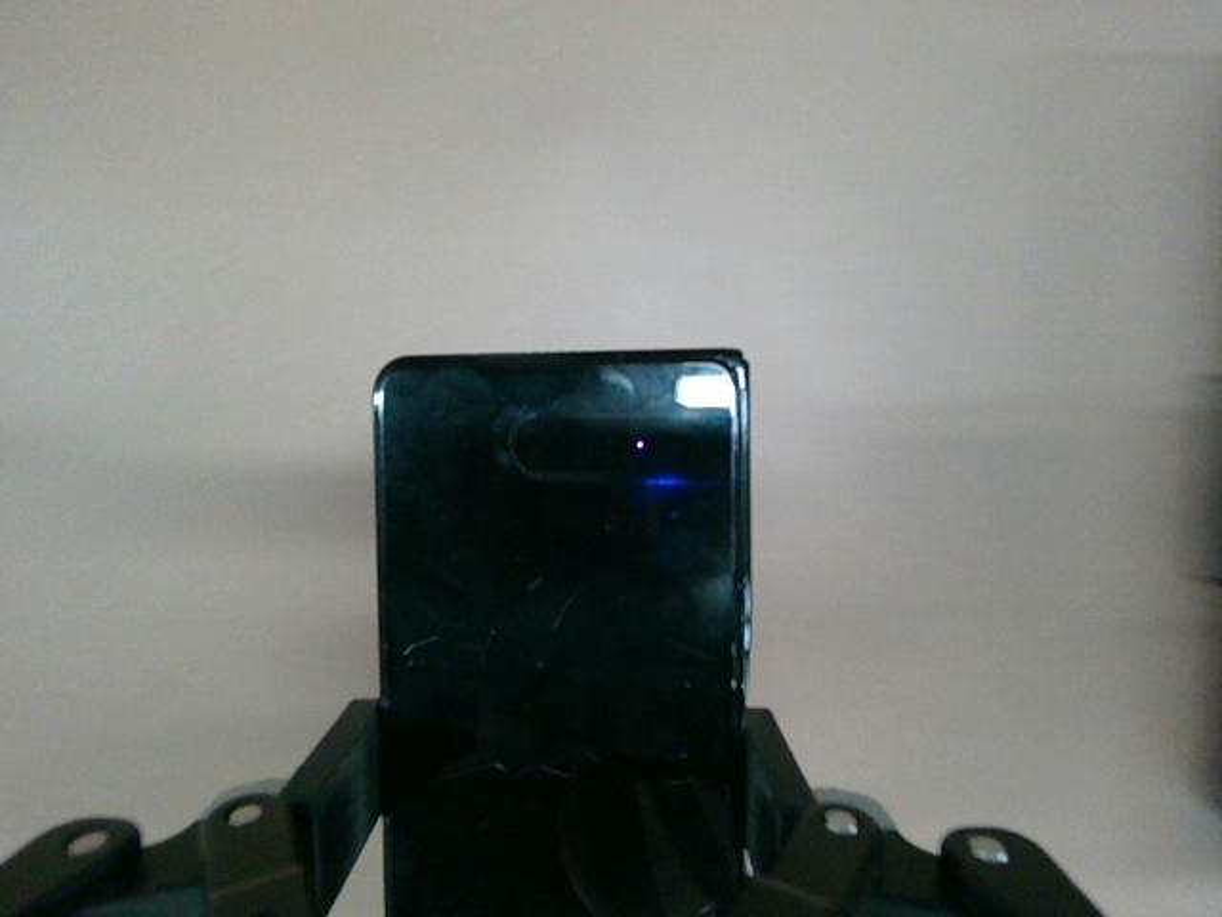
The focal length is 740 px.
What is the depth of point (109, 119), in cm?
28.8
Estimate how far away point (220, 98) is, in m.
0.289
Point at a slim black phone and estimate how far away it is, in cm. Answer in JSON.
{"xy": [566, 558], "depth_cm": 14.2}
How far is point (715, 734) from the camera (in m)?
0.141
